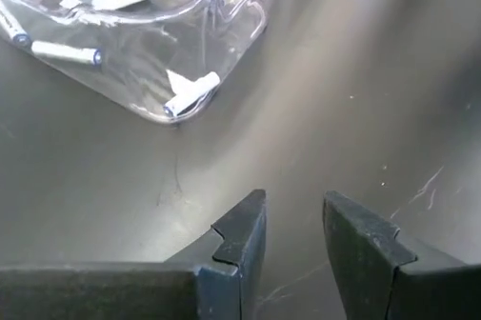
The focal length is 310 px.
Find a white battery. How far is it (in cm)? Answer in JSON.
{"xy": [79, 54], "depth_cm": 21.8}
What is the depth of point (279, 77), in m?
0.252
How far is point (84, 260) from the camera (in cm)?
17.9
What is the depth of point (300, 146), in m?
0.230
